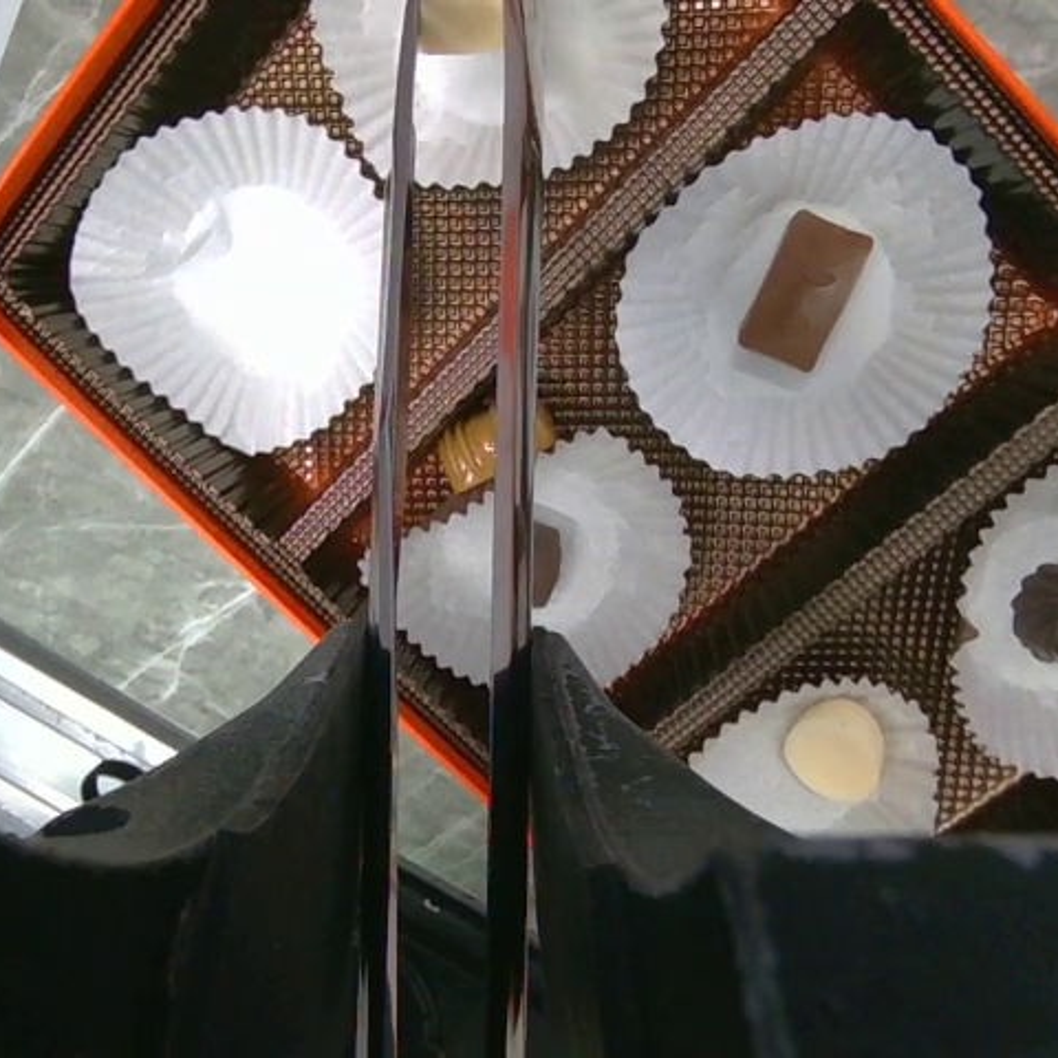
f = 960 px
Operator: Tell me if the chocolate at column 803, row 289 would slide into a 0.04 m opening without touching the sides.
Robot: Yes.
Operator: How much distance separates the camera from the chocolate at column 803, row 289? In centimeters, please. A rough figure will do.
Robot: The camera is 24 cm from the chocolate at column 803, row 289.
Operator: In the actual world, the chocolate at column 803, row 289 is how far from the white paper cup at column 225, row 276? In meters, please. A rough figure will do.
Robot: Estimated: 0.15 m.
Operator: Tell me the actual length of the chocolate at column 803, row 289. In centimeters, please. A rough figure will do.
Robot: It's 4 cm long.
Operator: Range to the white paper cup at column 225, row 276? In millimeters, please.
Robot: It's roughly 263 mm from the lens.
